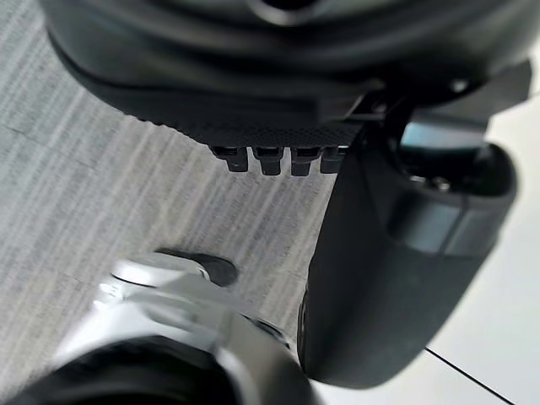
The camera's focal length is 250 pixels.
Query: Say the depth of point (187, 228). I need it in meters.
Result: ~0.587 meters
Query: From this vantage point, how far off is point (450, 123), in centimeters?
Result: ~4.2 centimeters
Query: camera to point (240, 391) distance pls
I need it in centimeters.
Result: ~9.7 centimeters
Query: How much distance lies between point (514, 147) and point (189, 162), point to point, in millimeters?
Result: ~602 millimeters
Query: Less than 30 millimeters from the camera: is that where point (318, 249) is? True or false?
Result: False
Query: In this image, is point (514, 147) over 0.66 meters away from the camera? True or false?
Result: False
